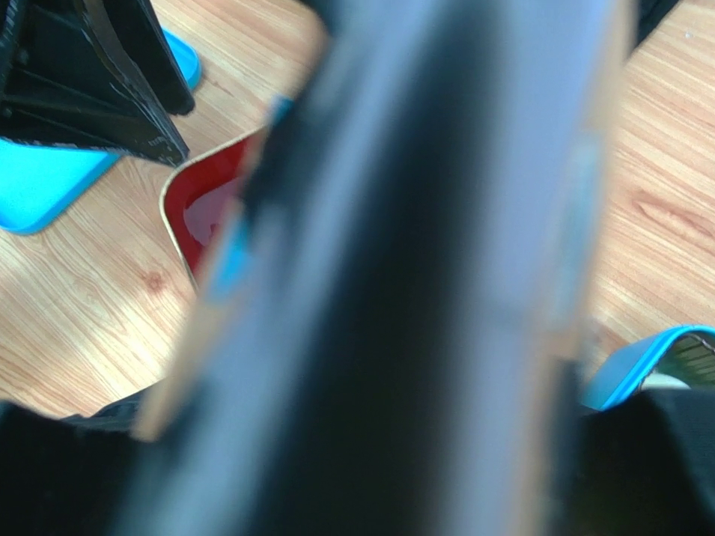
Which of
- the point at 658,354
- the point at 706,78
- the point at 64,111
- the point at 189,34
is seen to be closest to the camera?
the point at 64,111

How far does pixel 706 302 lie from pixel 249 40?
36.5cm

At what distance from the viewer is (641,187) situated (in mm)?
316

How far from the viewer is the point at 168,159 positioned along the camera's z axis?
0.743ft

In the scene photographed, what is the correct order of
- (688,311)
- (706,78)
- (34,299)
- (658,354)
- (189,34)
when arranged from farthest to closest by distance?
(189,34) > (706,78) > (34,299) > (688,311) > (658,354)

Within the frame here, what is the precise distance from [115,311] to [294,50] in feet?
0.76

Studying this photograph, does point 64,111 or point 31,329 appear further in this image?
point 31,329

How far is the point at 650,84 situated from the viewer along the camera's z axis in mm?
343

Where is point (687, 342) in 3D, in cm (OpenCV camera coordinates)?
(16.1, 3.6, 23.7)

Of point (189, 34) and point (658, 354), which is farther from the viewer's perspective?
point (189, 34)

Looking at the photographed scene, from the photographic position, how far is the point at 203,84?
363 mm

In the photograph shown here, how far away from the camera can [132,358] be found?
0.29 m

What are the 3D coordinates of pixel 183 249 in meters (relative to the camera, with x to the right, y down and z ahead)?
(-0.114, -0.012, 0.314)

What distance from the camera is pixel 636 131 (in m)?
0.33

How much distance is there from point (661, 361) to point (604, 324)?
0.04m

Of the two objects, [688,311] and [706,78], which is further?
[706,78]

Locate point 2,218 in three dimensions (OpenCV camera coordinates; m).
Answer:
(-0.246, -0.034, 0.326)

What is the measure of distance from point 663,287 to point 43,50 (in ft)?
1.10

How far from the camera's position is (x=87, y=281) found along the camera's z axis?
31.3cm

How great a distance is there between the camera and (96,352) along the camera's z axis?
11.67 inches

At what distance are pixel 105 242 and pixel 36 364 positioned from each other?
8.7 centimetres

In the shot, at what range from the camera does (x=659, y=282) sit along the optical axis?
0.967ft
